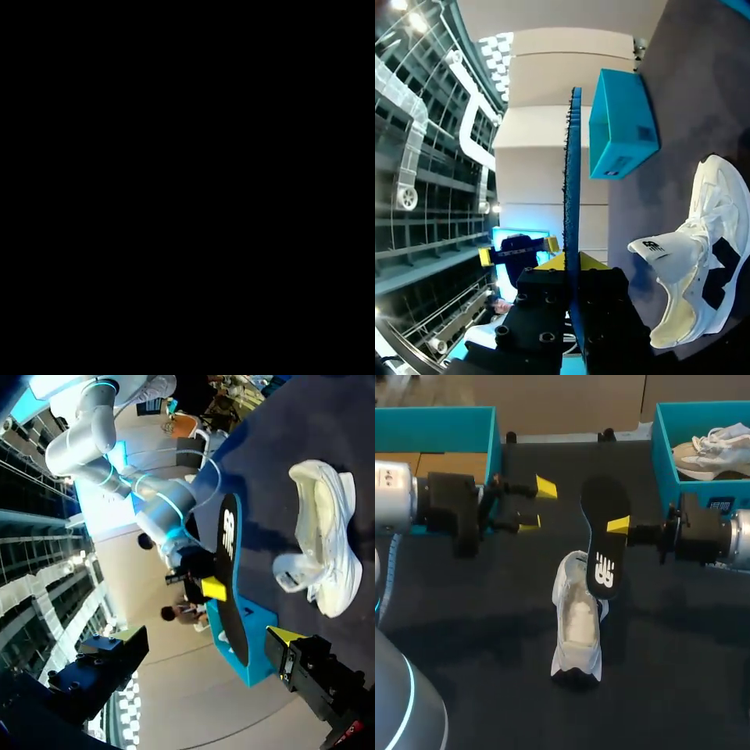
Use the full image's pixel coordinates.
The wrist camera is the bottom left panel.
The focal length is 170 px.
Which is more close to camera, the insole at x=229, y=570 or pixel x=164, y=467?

Out of the insole at x=229, y=570 and pixel x=164, y=467, closest to the camera is the insole at x=229, y=570.

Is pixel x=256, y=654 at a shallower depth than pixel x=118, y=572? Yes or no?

Yes.

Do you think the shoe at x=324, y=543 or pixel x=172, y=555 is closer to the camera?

Measured from the camera, the closer of the shoe at x=324, y=543 and pixel x=172, y=555 is the shoe at x=324, y=543.

